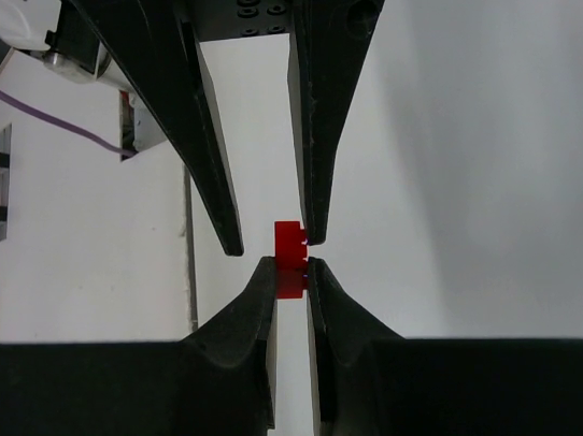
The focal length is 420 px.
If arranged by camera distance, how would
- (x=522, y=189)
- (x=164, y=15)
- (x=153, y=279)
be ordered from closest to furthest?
(x=164, y=15)
(x=522, y=189)
(x=153, y=279)

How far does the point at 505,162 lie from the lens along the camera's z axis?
0.981 feet

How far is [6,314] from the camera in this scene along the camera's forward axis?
2.540ft

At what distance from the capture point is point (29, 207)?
2.503 feet

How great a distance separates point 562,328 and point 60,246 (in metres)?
0.68

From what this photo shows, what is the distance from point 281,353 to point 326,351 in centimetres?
34.2

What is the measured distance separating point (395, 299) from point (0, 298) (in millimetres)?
780

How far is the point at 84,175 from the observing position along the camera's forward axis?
652 mm

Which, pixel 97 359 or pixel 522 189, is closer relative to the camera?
pixel 97 359

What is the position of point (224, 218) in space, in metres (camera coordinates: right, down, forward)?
(-0.021, 0.000, 0.135)

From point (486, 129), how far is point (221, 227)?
0.25m

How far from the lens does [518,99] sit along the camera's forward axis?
29.7 cm

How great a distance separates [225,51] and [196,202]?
0.18 m

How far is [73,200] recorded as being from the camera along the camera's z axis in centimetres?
66.4

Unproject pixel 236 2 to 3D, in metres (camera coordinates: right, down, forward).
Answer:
(-0.017, -0.068, 0.131)

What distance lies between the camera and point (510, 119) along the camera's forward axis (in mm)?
299

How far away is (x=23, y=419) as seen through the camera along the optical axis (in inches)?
1.23

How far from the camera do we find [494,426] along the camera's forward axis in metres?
0.03

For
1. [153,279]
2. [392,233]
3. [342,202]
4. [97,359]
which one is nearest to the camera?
[97,359]

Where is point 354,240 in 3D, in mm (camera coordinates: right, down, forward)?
(54, 19, 367)

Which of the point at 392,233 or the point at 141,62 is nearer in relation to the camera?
the point at 141,62

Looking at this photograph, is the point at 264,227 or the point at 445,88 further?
the point at 264,227

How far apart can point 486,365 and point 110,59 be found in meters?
0.55
